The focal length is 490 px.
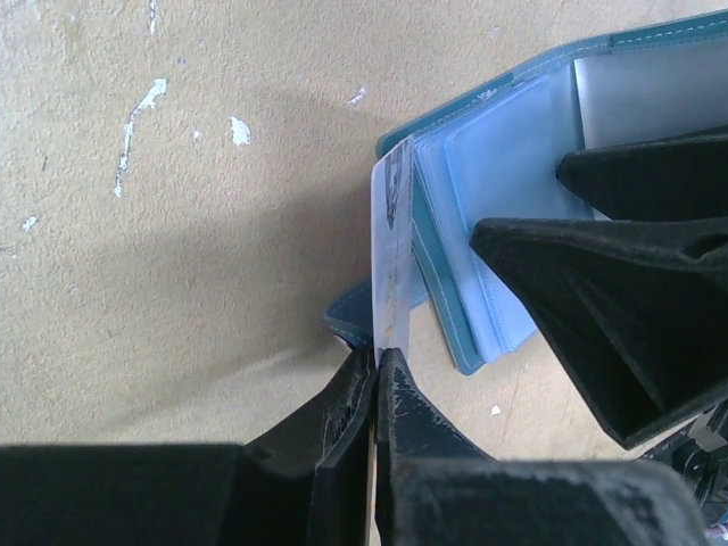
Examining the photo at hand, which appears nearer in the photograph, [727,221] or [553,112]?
[727,221]

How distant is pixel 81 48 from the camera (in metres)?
0.113

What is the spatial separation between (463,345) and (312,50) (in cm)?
11.7

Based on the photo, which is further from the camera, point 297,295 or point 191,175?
point 297,295

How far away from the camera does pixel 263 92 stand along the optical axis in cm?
13.3

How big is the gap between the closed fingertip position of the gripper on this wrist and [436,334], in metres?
0.047

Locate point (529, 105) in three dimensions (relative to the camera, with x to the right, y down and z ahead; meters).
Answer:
(0.060, -0.060, 0.172)

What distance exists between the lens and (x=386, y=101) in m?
0.150

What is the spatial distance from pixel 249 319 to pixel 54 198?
5.8cm

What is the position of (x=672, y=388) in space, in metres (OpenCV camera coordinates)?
(0.078, 0.029, 0.117)

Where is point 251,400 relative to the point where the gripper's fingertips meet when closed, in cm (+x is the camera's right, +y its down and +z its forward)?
(-4.0, 1.5, 1.2)

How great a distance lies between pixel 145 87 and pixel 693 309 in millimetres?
141

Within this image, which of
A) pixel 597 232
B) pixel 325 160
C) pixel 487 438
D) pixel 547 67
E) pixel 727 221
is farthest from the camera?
pixel 487 438

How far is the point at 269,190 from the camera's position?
14.2 cm

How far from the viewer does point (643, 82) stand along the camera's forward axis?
0.167 metres

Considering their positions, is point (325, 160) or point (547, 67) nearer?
point (325, 160)

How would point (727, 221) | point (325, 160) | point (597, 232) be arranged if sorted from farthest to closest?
point (325, 160)
point (597, 232)
point (727, 221)

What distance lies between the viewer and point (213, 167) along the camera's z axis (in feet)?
0.438

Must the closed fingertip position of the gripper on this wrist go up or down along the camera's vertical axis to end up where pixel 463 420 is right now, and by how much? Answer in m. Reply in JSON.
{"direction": "down", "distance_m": 0.039}

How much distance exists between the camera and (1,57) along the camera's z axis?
10.8cm

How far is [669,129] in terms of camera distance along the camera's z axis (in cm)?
16.6

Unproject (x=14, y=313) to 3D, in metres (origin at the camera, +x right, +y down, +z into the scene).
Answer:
(-0.083, 0.010, 0.123)

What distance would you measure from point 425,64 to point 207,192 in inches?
3.06

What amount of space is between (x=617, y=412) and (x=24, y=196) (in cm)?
16.1

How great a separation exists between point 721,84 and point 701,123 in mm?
13

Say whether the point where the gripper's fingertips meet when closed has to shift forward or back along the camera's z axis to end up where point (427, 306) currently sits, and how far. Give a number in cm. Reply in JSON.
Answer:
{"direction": "forward", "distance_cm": 3.4}

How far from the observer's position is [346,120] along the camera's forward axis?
14.6 cm
